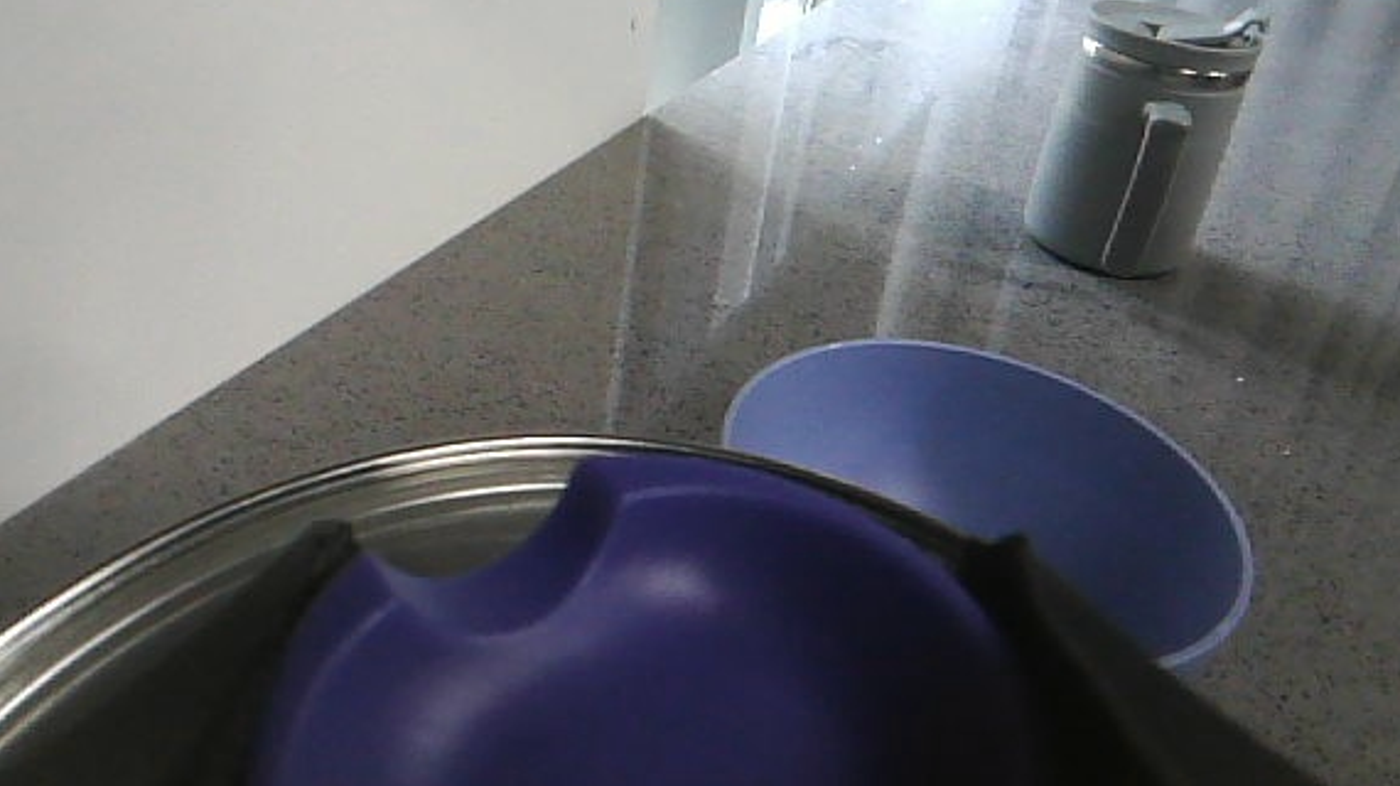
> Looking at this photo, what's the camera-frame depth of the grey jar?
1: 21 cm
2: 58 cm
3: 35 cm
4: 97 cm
2
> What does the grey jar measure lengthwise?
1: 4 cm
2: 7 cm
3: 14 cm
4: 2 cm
3
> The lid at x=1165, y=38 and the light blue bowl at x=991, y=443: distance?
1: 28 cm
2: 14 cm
1
